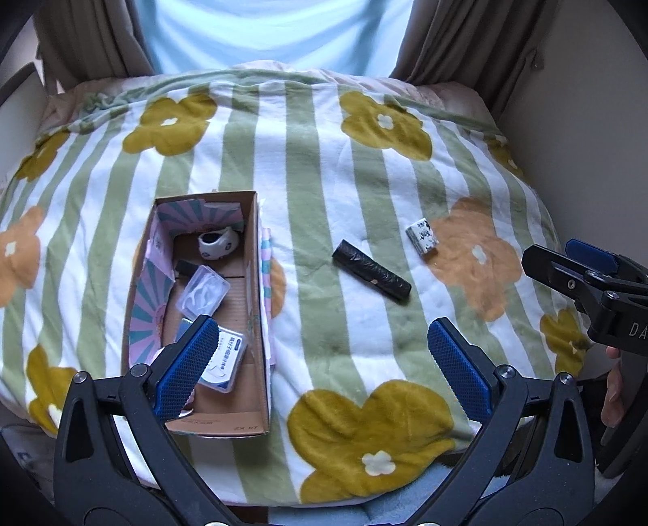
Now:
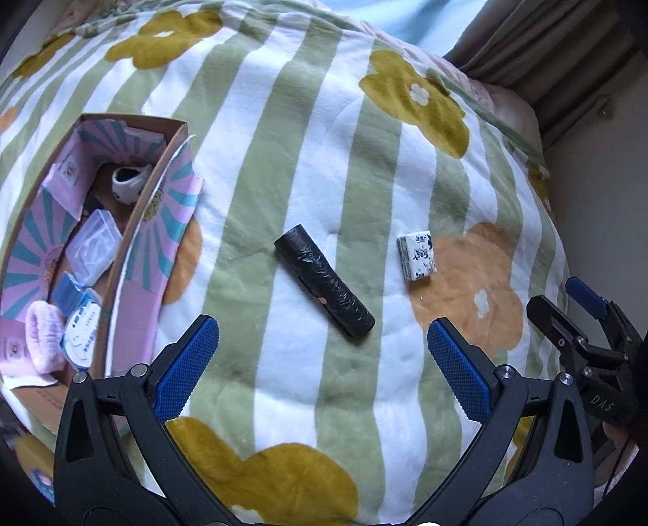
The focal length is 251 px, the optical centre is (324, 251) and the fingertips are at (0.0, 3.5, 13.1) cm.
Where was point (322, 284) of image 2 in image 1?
[370, 271]
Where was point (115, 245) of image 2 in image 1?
[222, 287]
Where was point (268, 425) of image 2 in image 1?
[369, 374]
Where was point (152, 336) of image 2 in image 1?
[271, 342]
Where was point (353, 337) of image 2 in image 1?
[401, 299]
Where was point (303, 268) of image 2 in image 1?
[356, 265]
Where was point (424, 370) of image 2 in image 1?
[455, 310]
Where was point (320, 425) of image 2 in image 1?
[402, 366]
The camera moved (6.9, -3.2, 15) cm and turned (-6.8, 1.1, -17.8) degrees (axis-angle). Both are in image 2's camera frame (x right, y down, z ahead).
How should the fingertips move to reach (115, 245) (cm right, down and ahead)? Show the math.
In image 1: (222, 287)
Lens distortion: too large to triangulate
Depth ≈ 21.1 cm
Right of the camera ≈ -23.9 cm
Down from the camera ≈ -0.7 cm
Offset = (right, down, depth) - fingertips = (-23.9, -0.7, 21.1) - (0.0, 3.5, 13.1) = (-23.9, -4.2, 8.0) cm
If I closed now, would that point be between the fingertips? no
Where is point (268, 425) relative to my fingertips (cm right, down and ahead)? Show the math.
In image 1: (369, 374)
Lens distortion: too large to triangulate
Depth ≈ 22.6 cm
Right of the camera ≈ -6.3 cm
Down from the camera ≈ 19.7 cm
Offset = (right, down, depth) - fingertips = (-6.3, 19.7, 22.6) - (0.0, 3.5, 13.1) = (-6.3, 16.2, 9.5) cm
If I closed now, would that point be between the fingertips? no
